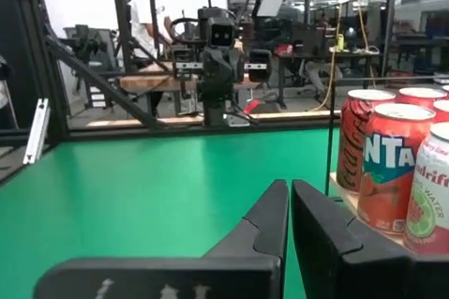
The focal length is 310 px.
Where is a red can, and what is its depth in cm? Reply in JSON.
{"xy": [364, 99], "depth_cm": 34.4}
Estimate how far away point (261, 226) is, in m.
0.07
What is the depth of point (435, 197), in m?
0.22
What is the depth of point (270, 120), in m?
0.86
